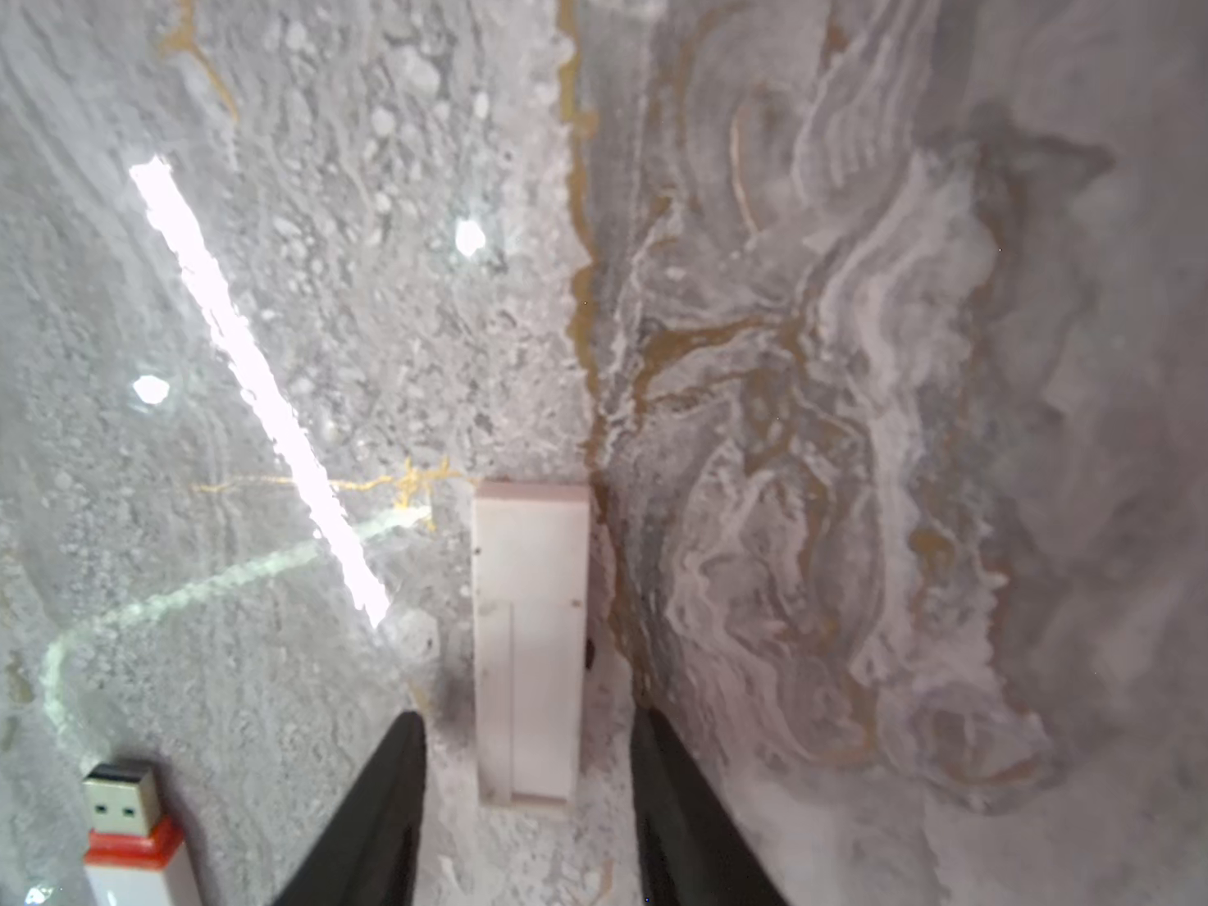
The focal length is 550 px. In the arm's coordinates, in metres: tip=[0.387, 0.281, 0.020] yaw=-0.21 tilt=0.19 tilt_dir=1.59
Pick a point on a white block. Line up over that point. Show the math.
White block: pixel (531, 772)
Going straight down, the gripper lands at: (526, 744)
Gap right in the image ≈ 0.000 m
Gap up in the image ≈ -0.006 m
Image right, in the arm's axes = (cos(yaw), sin(yaw)) = (cos(-0.21), sin(-0.21)) = (0.978, -0.208)
Image up, in the arm's axes = (-sin(yaw), cos(yaw)) = (0.208, 0.978)
Move = gap right * image right + gap up * image up = 0.000 * (0.978, -0.208) + (-0.006) * (0.208, 0.978) = (-0.001, -0.006) m
Goal = tip + move = (0.387, 0.281) + (-0.001, -0.006) = (0.386, 0.275) m
Distance to move = sqrt((-0.001)^2 + (-0.006)^2) = 0.006 m
Already lined up (within 0.02 m)? 0.006 < 0.02, so yes
